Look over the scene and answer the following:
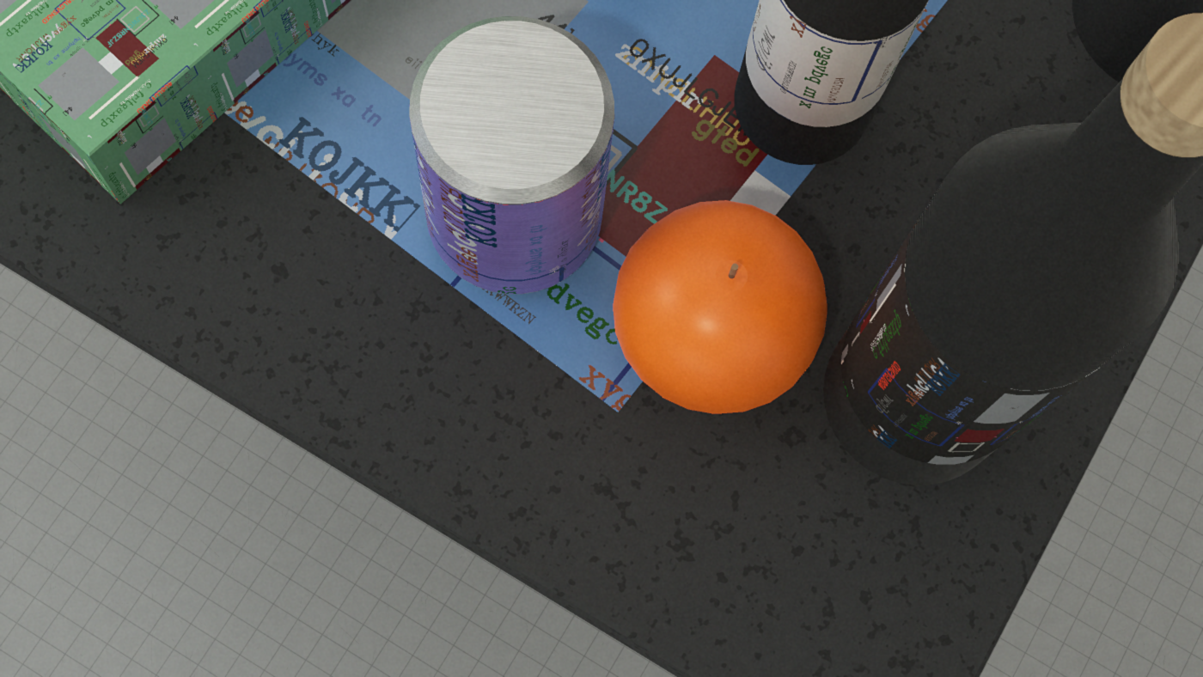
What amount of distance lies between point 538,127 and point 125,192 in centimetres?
20.0

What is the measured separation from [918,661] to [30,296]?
1.149 m

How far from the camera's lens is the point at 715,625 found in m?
0.637

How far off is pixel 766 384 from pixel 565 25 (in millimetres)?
201

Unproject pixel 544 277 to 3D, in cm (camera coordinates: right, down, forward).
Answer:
(-2.3, -2.5, 65.4)

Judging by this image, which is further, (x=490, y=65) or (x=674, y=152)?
(x=674, y=152)

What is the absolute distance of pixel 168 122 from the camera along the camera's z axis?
657 millimetres

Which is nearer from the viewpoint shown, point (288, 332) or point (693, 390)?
point (693, 390)

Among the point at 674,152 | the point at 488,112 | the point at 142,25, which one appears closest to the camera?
the point at 488,112

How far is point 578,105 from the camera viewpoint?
1.897 ft

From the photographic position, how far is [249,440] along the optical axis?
152.0 cm

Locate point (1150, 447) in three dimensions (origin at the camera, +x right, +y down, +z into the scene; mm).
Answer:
(530, 105, 1558)

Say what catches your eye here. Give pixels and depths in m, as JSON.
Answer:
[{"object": "can", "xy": [512, 151], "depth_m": 0.572}]

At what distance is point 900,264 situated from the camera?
0.533 m

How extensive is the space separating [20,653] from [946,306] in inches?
46.78

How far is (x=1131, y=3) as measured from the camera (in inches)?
26.35

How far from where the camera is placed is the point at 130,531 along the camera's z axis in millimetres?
1490

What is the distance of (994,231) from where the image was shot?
0.463 m
